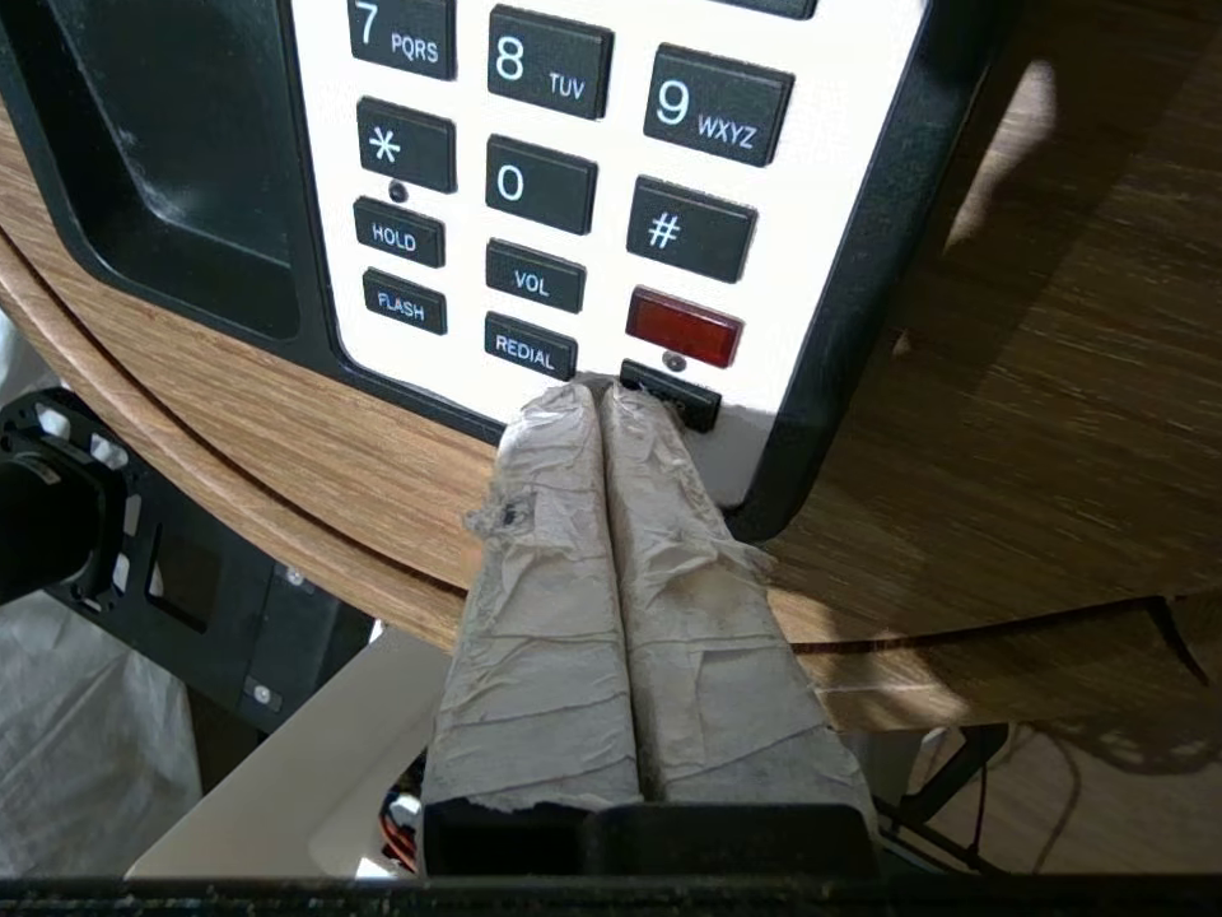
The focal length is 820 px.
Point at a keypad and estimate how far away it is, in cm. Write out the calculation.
Position in the image: (535, 177)
Edge pixels: (486, 171), (593, 200)
Apparent span = √((593 - 486)² + (200 - 171)²) = 111 px
Real span ≈ 1.5 cm
Distance from the camera = focal length × real span / apparent span = 820 × 1.5 / 111 = 11.1 cm
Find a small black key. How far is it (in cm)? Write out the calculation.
Position in the image: (676, 395)
Edge pixels: (619, 379), (716, 416)
Apparent span = √((716 - 619)² + (416 - 379)²) = 104 px
Real span ≈ 1.5 cm
Distance from the camera = focal length × real span / apparent span = 820 × 1.5 / 104 = 11.8 cm
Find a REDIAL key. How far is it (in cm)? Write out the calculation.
Position in the image: (531, 345)
Edge pixels: (485, 330), (576, 363)
Apparent span = √((576 - 485)² + (363 - 330)²) = 97 px
Real span ≈ 1.5 cm
Distance from the camera = focal length × real span / apparent span = 820 × 1.5 / 97 = 12.7 cm
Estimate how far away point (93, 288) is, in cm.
21.9
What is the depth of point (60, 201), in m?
0.159
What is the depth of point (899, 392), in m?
0.130
